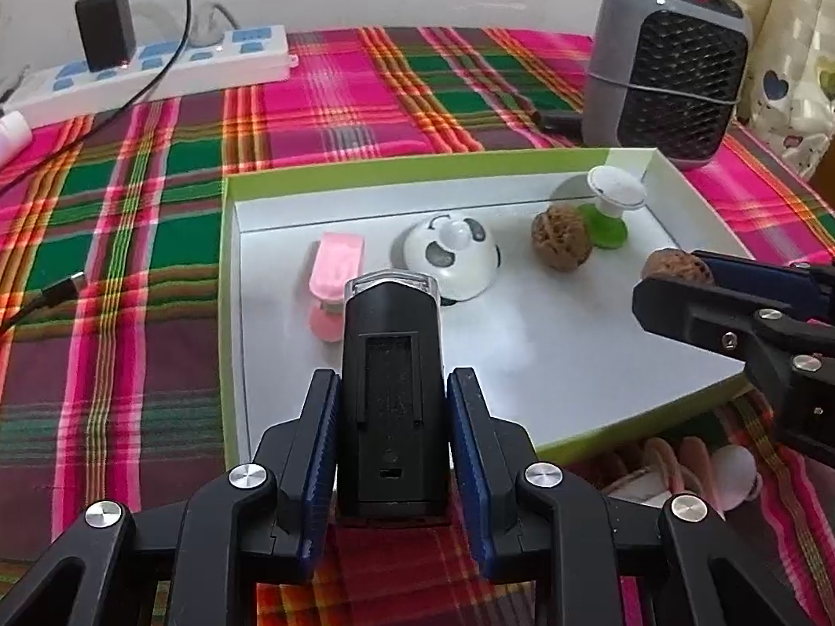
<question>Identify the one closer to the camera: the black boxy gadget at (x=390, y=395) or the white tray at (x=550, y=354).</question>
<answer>black boxy gadget</answer>
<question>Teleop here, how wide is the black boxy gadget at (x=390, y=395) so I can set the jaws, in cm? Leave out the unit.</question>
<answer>2.3</answer>
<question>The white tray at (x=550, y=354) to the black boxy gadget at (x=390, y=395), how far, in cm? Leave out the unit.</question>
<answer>10.6</answer>
